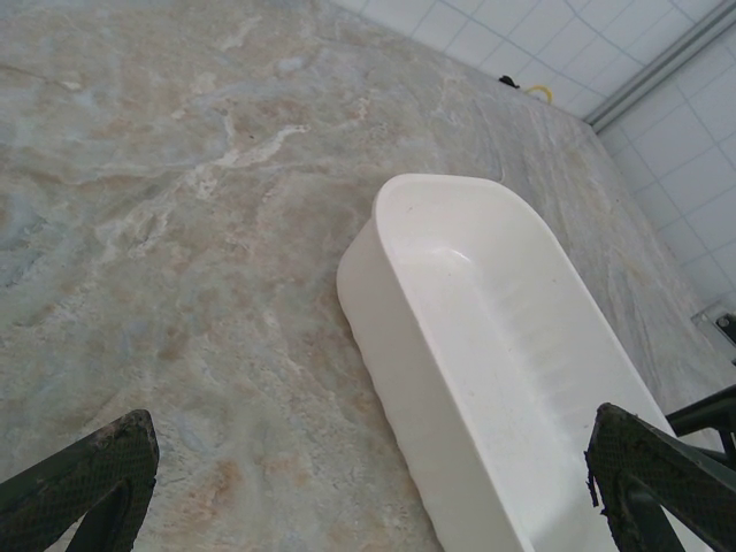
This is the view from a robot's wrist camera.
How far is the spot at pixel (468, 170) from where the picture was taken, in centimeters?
43.8 cm from the camera.

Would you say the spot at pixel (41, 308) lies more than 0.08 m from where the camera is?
yep

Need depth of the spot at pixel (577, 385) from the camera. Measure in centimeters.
The camera is 30.6 cm from the spot at pixel (577, 385).

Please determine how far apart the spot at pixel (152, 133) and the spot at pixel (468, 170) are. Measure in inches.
About 11.4 in.

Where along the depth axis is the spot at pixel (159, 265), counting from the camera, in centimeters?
The depth is 21.7 cm.

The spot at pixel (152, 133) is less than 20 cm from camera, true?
nope

